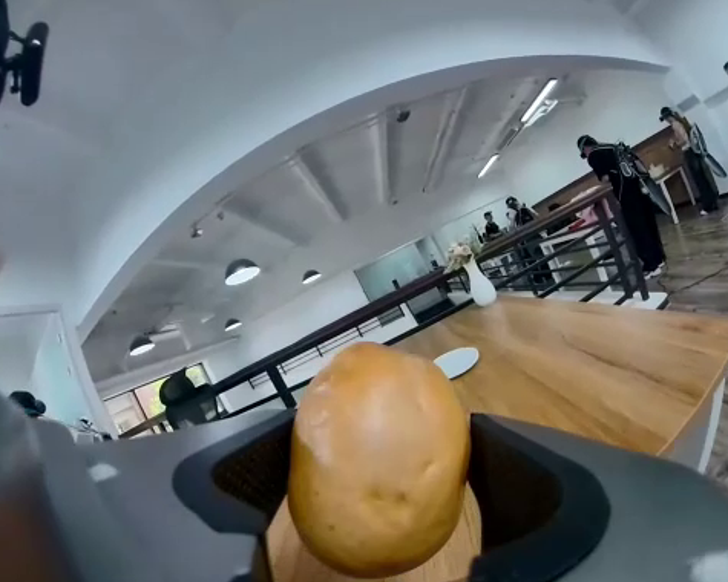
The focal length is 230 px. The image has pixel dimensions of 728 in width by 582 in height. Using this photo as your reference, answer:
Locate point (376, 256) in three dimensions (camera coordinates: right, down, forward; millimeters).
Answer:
(367, -1053, 6979)

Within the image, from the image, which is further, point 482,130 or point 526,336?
point 482,130

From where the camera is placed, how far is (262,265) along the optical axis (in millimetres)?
6753

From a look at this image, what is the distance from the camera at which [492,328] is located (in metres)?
0.655

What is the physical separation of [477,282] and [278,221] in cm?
520.2

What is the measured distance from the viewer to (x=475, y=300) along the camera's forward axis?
94.2 cm

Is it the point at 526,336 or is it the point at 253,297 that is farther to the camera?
the point at 253,297

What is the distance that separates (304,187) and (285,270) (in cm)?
315.1

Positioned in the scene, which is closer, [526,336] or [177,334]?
[526,336]

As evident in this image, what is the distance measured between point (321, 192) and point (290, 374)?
18.003 feet

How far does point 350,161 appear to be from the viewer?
4.389 metres

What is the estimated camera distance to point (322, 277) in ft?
23.133

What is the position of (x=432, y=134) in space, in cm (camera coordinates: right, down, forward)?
(138.6, -331.2, 420.8)

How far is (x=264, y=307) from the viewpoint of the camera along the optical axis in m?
7.099

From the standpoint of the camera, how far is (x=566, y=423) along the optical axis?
21.1cm

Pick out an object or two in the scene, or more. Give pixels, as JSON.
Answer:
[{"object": "person", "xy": [633, 195]}, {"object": "potato", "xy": [377, 457]}]

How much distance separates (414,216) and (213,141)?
628.1 centimetres

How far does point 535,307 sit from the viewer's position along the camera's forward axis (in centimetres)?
61.8
